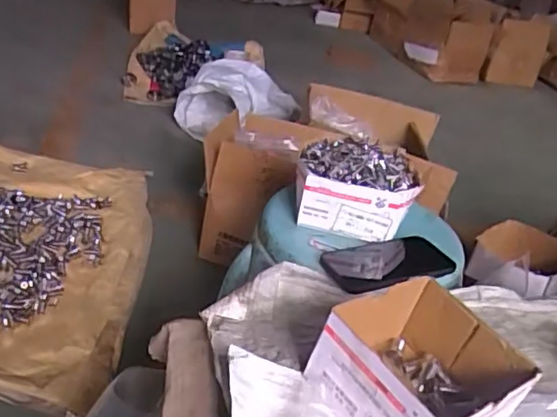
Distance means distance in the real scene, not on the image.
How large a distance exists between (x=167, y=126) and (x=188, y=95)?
0.176 metres

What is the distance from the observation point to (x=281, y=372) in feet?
1.785

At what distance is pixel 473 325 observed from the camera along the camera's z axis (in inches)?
22.56

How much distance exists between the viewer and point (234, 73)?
5.548 ft

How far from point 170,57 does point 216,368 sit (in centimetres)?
196.7

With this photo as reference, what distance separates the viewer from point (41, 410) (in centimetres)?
84.0

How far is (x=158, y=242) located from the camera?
133.7 centimetres

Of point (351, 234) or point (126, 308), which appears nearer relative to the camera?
point (351, 234)

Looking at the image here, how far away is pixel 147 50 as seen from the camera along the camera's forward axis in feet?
8.072

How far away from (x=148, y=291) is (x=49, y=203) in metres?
0.305

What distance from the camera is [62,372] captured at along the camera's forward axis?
0.897 metres

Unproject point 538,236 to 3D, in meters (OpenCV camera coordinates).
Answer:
(0.475, 0.050, 1.164)

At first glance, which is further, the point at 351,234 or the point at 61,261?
the point at 61,261

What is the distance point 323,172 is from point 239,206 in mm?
398

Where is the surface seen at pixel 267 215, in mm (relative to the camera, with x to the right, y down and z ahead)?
(-17, 9, 846)

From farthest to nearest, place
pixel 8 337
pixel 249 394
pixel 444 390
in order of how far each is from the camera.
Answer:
pixel 8 337, pixel 444 390, pixel 249 394

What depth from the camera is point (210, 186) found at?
1.221 m

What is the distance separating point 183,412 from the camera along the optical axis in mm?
538

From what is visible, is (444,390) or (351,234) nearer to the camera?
(444,390)

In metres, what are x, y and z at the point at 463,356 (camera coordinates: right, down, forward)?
(0.171, 0.139, 0.585)

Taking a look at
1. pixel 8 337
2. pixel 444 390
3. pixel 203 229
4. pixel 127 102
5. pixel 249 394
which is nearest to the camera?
pixel 249 394

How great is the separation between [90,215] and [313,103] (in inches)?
24.98

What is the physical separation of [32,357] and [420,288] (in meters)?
0.641
